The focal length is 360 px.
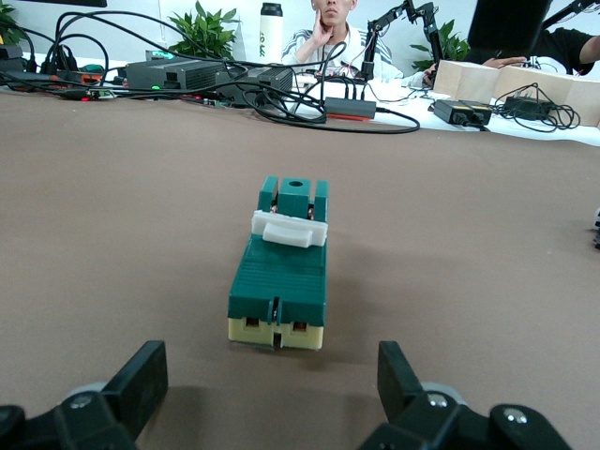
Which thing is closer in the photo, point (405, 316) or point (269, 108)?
point (405, 316)

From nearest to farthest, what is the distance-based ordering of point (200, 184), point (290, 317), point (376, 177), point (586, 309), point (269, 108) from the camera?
point (290, 317) < point (586, 309) < point (200, 184) < point (376, 177) < point (269, 108)

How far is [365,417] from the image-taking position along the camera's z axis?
0.141m

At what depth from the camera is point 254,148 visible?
440 millimetres

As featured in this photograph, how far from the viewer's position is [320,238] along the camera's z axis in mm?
183

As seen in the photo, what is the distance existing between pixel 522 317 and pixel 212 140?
386 mm

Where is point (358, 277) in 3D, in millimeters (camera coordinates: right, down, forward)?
(35, 30, 225)

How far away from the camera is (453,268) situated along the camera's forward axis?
0.788ft

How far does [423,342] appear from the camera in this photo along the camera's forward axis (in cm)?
17.9

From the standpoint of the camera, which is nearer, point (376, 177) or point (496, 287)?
point (496, 287)

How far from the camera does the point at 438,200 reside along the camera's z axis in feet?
1.123

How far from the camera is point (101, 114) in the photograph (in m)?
0.534

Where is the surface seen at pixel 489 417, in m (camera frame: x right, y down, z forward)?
(0.052, 0.053, 0.100)

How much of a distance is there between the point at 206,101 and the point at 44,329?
0.551 meters

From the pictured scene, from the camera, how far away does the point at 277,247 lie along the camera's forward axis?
19.1cm

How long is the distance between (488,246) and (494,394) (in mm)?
142

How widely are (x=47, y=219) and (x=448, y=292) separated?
277 mm

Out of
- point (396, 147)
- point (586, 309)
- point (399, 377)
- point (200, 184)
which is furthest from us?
point (396, 147)

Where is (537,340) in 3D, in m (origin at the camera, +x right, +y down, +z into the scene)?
(0.121, 0.058, 0.186)

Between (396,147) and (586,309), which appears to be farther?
(396,147)

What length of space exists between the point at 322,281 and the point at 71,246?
17.0 cm

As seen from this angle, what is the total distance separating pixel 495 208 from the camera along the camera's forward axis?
33.4 centimetres

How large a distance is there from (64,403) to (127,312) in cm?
8.2
